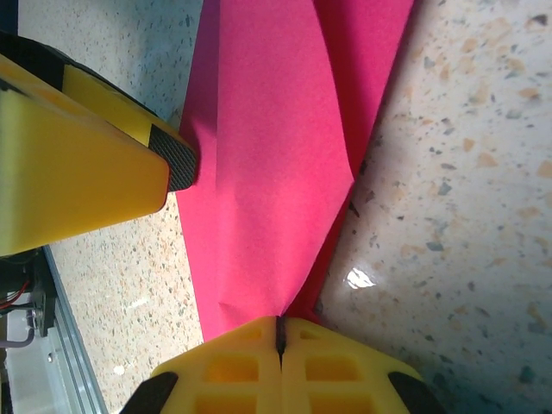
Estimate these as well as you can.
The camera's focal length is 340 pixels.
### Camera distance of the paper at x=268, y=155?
8.7 cm

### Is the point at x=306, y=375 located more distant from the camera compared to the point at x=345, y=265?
no

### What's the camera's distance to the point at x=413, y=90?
7.1 cm

